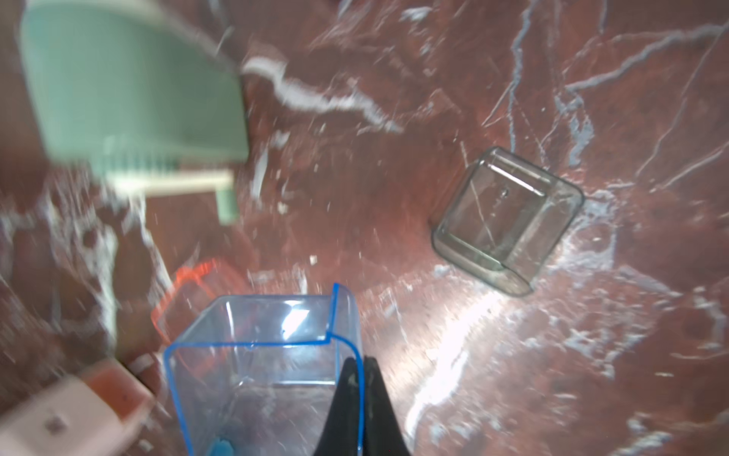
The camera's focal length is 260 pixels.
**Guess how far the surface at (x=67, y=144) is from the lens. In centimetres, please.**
10.5 centimetres.

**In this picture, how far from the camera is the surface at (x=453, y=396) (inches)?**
6.9 inches.

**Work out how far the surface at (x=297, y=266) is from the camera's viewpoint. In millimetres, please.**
186 millimetres.

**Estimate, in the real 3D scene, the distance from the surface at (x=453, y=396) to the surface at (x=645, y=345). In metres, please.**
0.112 metres.

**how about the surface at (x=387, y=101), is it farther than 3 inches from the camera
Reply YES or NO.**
YES.

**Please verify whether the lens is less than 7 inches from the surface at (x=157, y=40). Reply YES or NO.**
YES.

